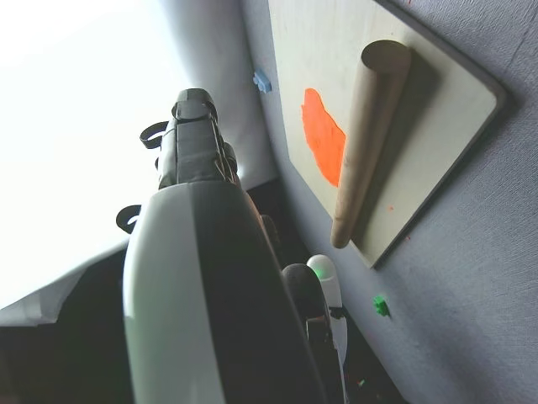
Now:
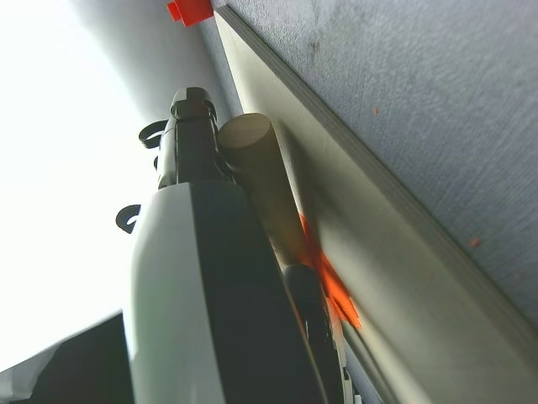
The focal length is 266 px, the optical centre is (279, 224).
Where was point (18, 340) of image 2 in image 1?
[49, 260]
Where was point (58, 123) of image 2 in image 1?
[110, 37]
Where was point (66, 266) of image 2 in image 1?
[100, 183]
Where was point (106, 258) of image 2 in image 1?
[134, 178]
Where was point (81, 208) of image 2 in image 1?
[118, 123]
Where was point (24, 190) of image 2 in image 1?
[75, 101]
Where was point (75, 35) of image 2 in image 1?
out of view
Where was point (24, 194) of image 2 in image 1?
[74, 104]
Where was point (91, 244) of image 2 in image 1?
[123, 161]
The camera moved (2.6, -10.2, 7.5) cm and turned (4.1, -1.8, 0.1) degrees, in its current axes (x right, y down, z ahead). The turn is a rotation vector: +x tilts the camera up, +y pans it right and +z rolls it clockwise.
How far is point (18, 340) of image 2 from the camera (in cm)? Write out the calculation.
Match in image 1: (49, 260)
Lens distortion: too large to triangulate
Estimated depth ≈ 47.1 cm
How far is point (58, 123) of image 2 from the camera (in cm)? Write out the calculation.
Match in image 1: (110, 37)
Lens distortion: too large to triangulate
Estimated depth ≈ 25.4 cm
